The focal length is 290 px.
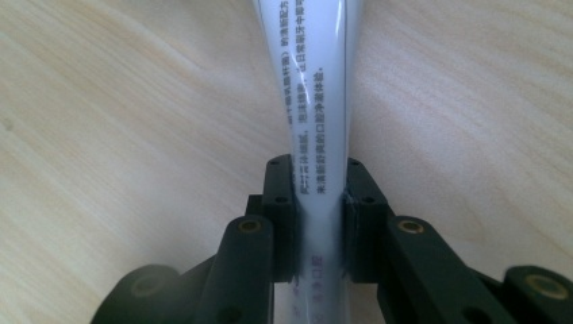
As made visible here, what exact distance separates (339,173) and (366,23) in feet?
0.209

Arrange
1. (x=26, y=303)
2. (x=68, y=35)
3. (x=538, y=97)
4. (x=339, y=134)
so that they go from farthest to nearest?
(x=26, y=303) → (x=68, y=35) → (x=538, y=97) → (x=339, y=134)

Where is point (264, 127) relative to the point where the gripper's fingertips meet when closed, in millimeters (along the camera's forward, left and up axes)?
(8, 18, 23)

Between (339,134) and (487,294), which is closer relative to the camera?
(487,294)

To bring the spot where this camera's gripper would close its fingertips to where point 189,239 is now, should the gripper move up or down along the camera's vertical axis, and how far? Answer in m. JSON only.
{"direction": "down", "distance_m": 0.026}

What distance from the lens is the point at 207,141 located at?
0.412 feet

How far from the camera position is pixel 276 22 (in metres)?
0.072

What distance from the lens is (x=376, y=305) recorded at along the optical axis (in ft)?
0.332

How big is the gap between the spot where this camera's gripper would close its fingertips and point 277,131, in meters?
0.025

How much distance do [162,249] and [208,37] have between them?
0.097 meters

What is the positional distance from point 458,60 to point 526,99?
0.026 m

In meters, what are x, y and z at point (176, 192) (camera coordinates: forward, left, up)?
(0.131, 0.049, -0.013)

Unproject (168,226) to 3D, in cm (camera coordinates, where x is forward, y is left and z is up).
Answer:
(13.3, 5.3, -2.9)

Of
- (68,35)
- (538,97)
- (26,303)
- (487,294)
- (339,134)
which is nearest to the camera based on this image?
(487,294)

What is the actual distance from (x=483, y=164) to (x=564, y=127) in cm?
2.7

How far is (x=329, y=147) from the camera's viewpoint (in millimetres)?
76

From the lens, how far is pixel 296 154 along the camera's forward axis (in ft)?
0.258

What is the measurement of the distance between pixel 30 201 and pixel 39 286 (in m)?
0.045

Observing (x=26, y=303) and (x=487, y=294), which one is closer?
(x=487, y=294)

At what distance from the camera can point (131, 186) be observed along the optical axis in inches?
5.33

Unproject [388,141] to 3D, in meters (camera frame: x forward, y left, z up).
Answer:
(0.111, -0.039, 0.008)

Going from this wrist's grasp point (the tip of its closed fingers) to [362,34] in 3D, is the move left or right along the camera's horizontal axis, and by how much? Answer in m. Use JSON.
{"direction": "right", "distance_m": 0.020}

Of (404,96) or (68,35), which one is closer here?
(404,96)

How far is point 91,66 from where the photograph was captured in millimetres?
133

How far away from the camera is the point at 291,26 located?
0.229 feet

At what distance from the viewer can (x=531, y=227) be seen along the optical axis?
0.343 feet

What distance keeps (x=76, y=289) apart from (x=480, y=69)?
206 millimetres
